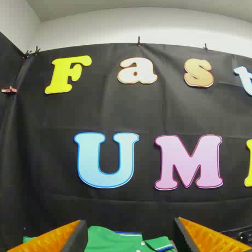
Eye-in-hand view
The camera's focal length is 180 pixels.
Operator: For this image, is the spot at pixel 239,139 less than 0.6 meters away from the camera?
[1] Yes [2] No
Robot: 2
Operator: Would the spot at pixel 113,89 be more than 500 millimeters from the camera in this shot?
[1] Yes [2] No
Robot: 1
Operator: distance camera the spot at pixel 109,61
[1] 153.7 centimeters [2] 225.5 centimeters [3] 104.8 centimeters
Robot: 3
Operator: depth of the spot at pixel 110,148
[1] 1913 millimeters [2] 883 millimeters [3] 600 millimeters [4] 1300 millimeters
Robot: 2
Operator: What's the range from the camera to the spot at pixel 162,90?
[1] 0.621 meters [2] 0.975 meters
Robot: 2
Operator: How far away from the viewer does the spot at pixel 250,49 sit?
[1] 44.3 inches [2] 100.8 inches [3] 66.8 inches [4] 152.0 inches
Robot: 1
